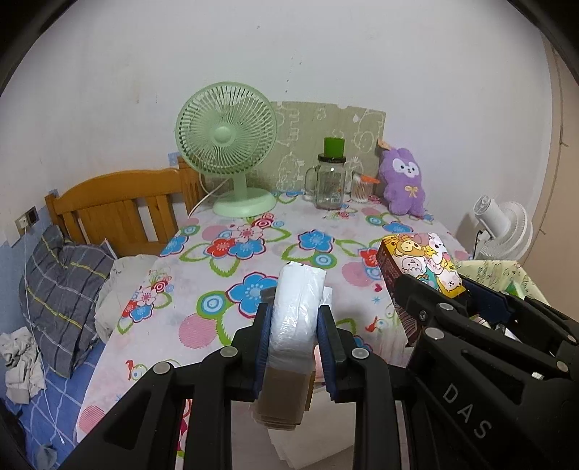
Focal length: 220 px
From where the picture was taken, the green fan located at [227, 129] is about 37 centimetres away.
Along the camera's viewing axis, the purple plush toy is 54 centimetres out.
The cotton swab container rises 8 centimetres from the table.
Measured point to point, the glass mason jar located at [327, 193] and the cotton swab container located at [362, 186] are 13 centimetres apart.
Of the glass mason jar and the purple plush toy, the purple plush toy is taller.
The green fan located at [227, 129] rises 30 centimetres from the table.
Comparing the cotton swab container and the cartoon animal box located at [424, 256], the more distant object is the cotton swab container.
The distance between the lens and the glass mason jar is 54 centimetres.
